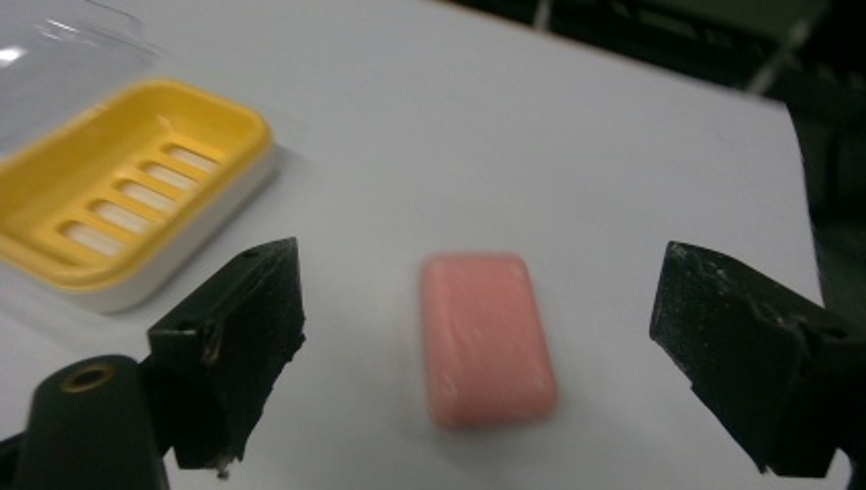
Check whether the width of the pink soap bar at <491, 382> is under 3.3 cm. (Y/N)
N
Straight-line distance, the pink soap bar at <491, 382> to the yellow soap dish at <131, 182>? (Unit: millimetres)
220 mm
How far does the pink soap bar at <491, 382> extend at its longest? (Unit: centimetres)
7.6 cm
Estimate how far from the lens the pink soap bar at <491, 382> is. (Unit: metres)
0.175 m
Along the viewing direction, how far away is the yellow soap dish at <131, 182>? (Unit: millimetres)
244 mm
